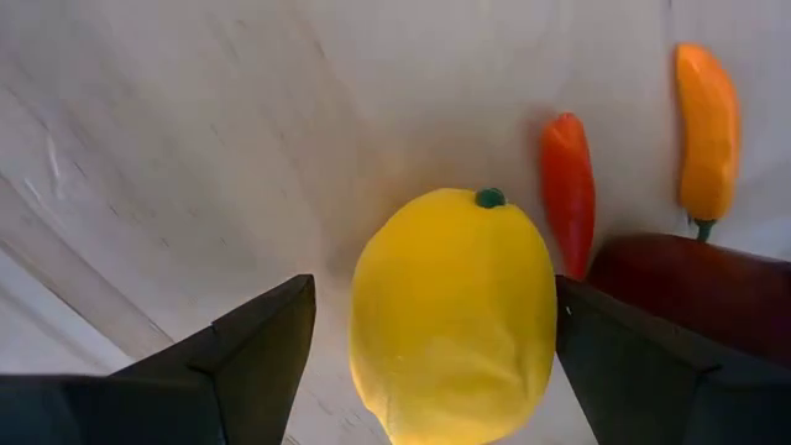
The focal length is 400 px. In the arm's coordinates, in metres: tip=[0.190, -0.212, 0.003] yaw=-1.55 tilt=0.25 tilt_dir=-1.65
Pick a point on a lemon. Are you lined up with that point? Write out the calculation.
Lemon: pixel (451, 314)
Going straight down, the gripper lands at: (434, 295)
Offset right in the image: about -0.003 m
Offset up in the image: about 0.008 m, after correcting for the viewing angle (in raw pixels, the point is below the landing spot)
Image right, in the arm's axes = (cos(yaw), sin(yaw)) = (cos(-1.55), sin(-1.55)) = (0.021, -1.000)
Image up, in the arm's axes = (-sin(yaw), cos(yaw)) = (1.000, 0.021)
Move = offset right * image right + offset up * image up = -0.003 * (0.021, -1.000) + 0.008 * (1.000, 0.021) = (0.008, 0.003) m
Goal = tip + move = (0.190, -0.212) + (0.008, 0.003) = (0.198, -0.209) m
Distance to move = sqrt(0.008^2 + 0.003^2) = 0.009 m
Lined up (within 0.02 m)? 0.009 < 0.02, so yes
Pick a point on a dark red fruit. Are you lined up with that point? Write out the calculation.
Dark red fruit: pixel (698, 291)
Going straight down, the gripper lands at: (434, 295)
Offset right in the image: about 0.067 m
Offset up in the image: about 0.003 m
Image right, in the arm's axes = (cos(yaw), sin(yaw)) = (cos(-1.55), sin(-1.55)) = (0.021, -1.000)
Image up, in the arm's axes = (-sin(yaw), cos(yaw)) = (1.000, 0.021)
Move = offset right * image right + offset up * image up = 0.067 * (0.021, -1.000) + 0.003 * (1.000, 0.021) = (0.004, -0.067) m
Goal = tip + move = (0.190, -0.212) + (0.004, -0.067) = (0.194, -0.279) m
Distance to move = sqrt(0.004^2 + (-0.067)^2) = 0.067 m
Lined up (within 0.02 m)? 0.067 >= 0.02, so no
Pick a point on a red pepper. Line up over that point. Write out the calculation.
Red pepper: pixel (567, 192)
Going straight down, the gripper lands at: (434, 295)
Offset right in the image: about 0.045 m
Offset up in the image: about 0.023 m
Image right, in the arm's axes = (cos(yaw), sin(yaw)) = (cos(-1.55), sin(-1.55)) = (0.021, -1.000)
Image up, in the arm's axes = (-sin(yaw), cos(yaw)) = (1.000, 0.021)
Move = offset right * image right + offset up * image up = 0.045 * (0.021, -1.000) + 0.023 * (1.000, 0.021) = (0.024, -0.045) m
Goal = tip + move = (0.190, -0.212) + (0.024, -0.045) = (0.214, -0.257) m
Distance to move = sqrt(0.024^2 + (-0.045)^2) = 0.051 m
Lined up already (within 0.02 m)? 0.051 >= 0.02, so no
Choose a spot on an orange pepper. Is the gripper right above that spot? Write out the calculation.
Orange pepper: pixel (706, 130)
Going straight down, the gripper lands at: (434, 295)
Offset right in the image: about 0.093 m
Offset up in the image: about 0.040 m
Image right, in the arm's axes = (cos(yaw), sin(yaw)) = (cos(-1.55), sin(-1.55)) = (0.021, -1.000)
Image up, in the arm's axes = (-sin(yaw), cos(yaw)) = (1.000, 0.021)
Move = offset right * image right + offset up * image up = 0.093 * (0.021, -1.000) + 0.040 * (1.000, 0.021) = (0.042, -0.092) m
Goal = tip + move = (0.190, -0.212) + (0.042, -0.092) = (0.232, -0.304) m
Distance to move = sqrt(0.042^2 + (-0.092)^2) = 0.101 m
Lined up (within 0.02 m)? 0.101 >= 0.02, so no
